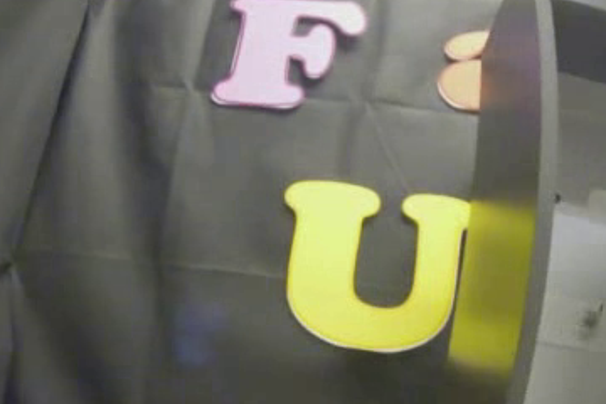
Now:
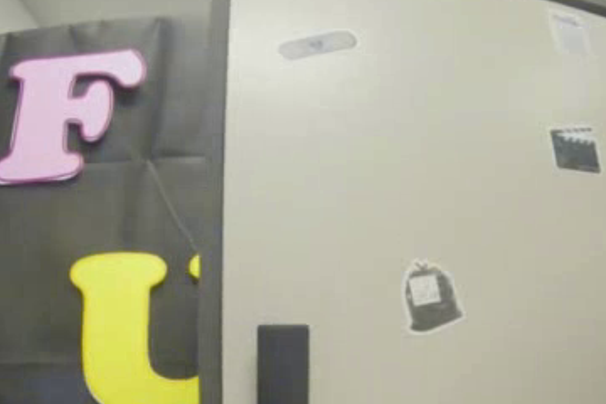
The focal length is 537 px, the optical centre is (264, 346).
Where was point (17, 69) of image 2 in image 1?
[238, 3]
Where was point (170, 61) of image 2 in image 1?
[388, 19]
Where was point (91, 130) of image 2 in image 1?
[313, 68]
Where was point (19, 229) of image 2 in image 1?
[231, 148]
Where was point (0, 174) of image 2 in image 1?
[219, 94]
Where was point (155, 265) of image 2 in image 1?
[370, 199]
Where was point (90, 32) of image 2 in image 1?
out of view
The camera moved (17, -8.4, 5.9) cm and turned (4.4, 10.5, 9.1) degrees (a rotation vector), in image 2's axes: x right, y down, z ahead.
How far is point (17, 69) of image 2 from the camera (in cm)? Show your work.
Same point in image 1: (238, 3)
Lens distortion: too large to triangulate
Depth ≈ 96.3 cm
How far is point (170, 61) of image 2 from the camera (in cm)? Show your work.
Same point in image 1: (388, 19)
Lens distortion: too large to triangulate
Depth ≈ 101.0 cm
